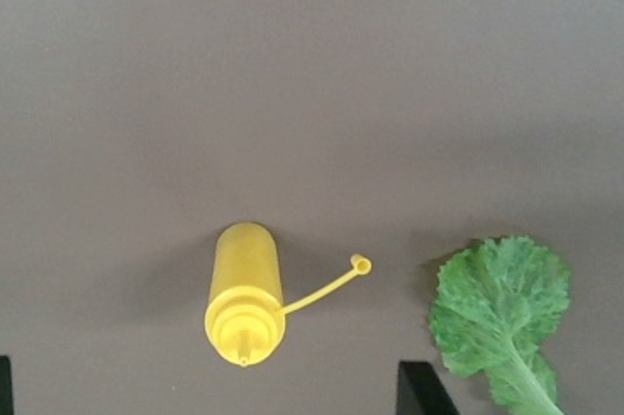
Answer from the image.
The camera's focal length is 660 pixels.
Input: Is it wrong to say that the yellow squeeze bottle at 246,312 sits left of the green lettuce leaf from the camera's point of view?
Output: no
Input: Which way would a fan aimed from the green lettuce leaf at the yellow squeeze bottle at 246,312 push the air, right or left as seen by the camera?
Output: left
